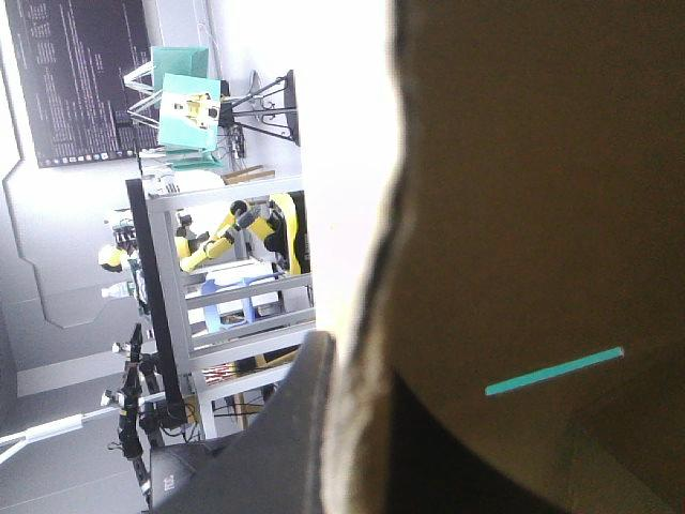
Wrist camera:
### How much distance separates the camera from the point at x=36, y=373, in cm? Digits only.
483.1

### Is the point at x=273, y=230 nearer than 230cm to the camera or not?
No.

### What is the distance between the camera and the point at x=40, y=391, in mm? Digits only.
4839

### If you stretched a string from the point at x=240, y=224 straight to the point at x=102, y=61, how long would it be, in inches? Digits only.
81.3

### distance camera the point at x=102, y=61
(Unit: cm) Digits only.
503.5

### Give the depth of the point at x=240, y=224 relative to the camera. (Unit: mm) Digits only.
4737

